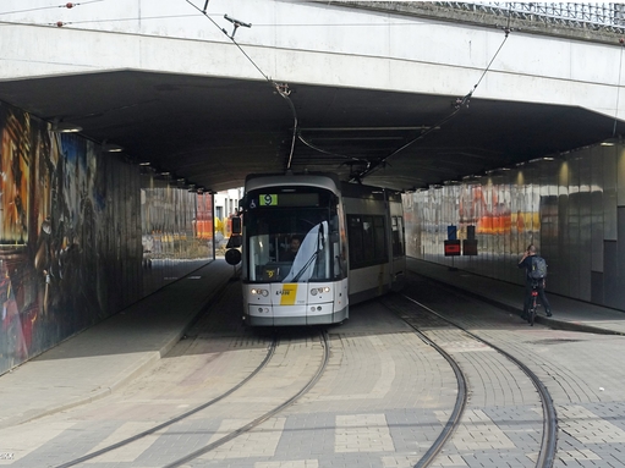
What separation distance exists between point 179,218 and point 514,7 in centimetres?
1975

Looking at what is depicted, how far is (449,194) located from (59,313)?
87.4ft

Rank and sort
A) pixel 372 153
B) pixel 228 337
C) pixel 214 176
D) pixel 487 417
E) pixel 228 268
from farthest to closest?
pixel 228 268, pixel 214 176, pixel 372 153, pixel 228 337, pixel 487 417

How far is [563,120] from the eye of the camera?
18388 millimetres

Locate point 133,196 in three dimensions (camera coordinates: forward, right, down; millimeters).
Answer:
(24020, -5251, -1115)

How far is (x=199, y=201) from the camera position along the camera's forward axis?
41.6 m

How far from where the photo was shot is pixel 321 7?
14.2 m

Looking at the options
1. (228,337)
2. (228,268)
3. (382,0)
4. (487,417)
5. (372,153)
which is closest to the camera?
(487,417)

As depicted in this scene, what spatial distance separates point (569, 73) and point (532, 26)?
1.30 metres

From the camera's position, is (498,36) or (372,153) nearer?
(498,36)

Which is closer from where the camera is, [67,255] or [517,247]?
[67,255]

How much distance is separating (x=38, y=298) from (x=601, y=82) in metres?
11.9

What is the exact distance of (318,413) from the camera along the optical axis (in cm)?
969

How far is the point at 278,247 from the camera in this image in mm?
17014

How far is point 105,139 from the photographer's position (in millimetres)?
19380

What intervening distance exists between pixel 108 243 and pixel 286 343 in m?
6.04

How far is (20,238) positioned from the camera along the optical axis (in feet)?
44.2

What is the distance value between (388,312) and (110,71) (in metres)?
12.0

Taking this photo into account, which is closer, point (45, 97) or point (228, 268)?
point (45, 97)

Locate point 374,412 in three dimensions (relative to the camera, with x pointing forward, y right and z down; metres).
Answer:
(9.58, 0.73, 2.09)

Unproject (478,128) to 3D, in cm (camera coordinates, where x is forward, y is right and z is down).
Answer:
(2051, 417, -264)

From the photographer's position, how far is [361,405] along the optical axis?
10142mm

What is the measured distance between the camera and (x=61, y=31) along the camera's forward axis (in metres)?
12.2
